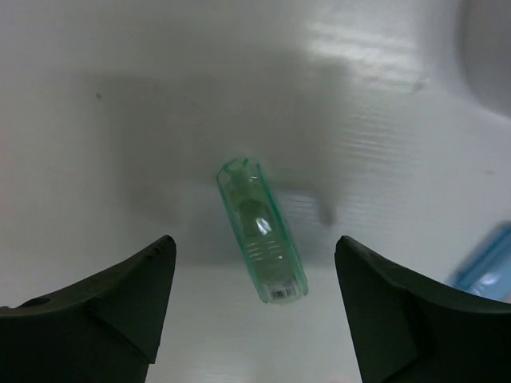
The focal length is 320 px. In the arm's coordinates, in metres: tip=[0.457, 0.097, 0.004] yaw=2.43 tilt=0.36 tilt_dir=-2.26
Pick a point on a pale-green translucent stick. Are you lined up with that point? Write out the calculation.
Pale-green translucent stick: pixel (261, 231)
Spot straight below the gripper: (255, 243)
Error right in the image ~ 0.003 m
Error up in the image ~ 0.006 m
Image right, in the arm's axes = (cos(yaw), sin(yaw)) = (cos(2.43), sin(2.43)) = (-0.757, 0.653)
Image up, in the arm's axes = (-sin(yaw), cos(yaw)) = (-0.653, -0.757)
Move = error right * image right + error up * image up = 0.003 * (-0.757, 0.653) + 0.006 * (-0.653, -0.757) = (-0.006, -0.003) m
Goal = tip + move = (0.457, 0.097) + (-0.006, -0.003) = (0.451, 0.094) m
Distance to move = sqrt((-0.006)**2 + (-0.003)**2) = 0.007 m
Lined up (within 0.02 m)? 0.007 < 0.02, so yes
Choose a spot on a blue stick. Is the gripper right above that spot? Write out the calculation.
Blue stick: pixel (487, 263)
Spot straight below the gripper: (255, 243)
Error right in the image ~ 0.118 m
Error up in the image ~ -0.017 m
Image right, in the arm's axes = (cos(yaw), sin(yaw)) = (cos(2.43), sin(2.43)) = (-0.757, 0.653)
Image up, in the arm's axes = (-sin(yaw), cos(yaw)) = (-0.653, -0.757)
Move = error right * image right + error up * image up = 0.118 * (-0.757, 0.653) + (-0.017) * (-0.653, -0.757) = (-0.078, 0.090) m
Goal = tip + move = (0.457, 0.097) + (-0.078, 0.090) = (0.379, 0.187) m
Distance to move = sqrt((-0.078)**2 + 0.090**2) = 0.119 m
Lined up (within 0.02 m)? 0.119 >= 0.02, so no
